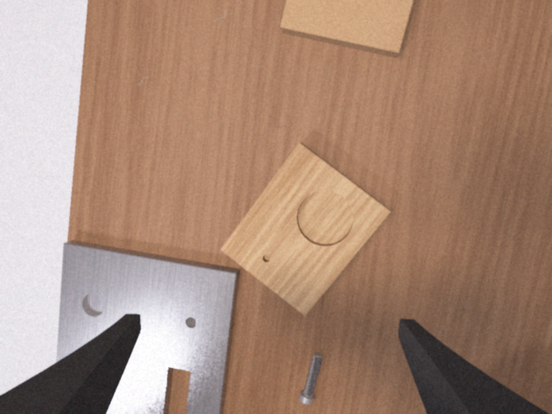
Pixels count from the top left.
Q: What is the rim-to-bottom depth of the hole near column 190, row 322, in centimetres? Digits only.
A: 0.9
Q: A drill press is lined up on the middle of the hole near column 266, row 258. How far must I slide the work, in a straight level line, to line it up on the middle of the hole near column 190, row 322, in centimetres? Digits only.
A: 6.2
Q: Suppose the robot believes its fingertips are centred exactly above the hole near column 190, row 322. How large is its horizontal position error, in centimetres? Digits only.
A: 8.6
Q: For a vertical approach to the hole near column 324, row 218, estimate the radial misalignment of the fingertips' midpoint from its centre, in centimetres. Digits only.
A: 1.7
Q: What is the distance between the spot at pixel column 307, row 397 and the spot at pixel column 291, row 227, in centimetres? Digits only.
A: 10.1
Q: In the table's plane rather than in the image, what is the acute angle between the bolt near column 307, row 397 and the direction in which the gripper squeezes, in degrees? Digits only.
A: 77
